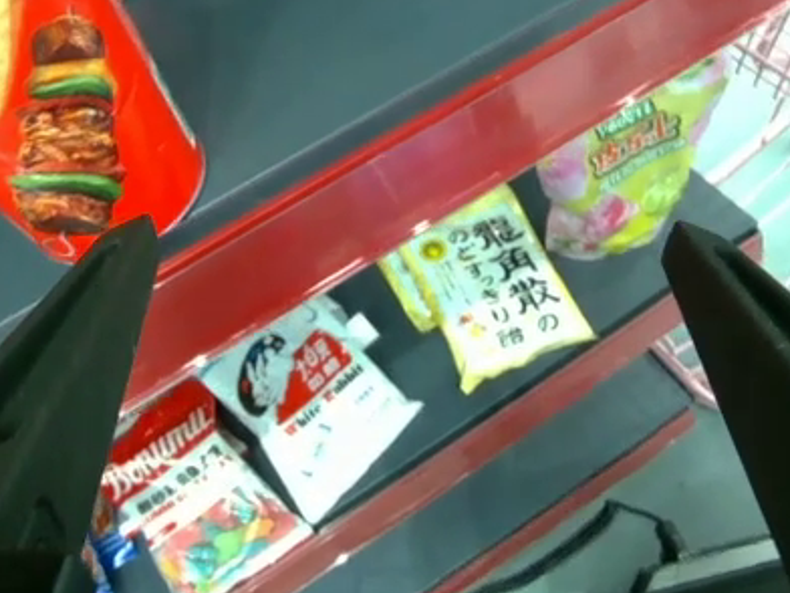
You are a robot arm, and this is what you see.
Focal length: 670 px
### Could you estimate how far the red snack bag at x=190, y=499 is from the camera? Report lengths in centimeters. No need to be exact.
The depth is 55 cm.

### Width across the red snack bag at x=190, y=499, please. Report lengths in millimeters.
97 mm, roughly.

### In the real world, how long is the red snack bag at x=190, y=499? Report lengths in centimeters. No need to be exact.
16 cm end to end.

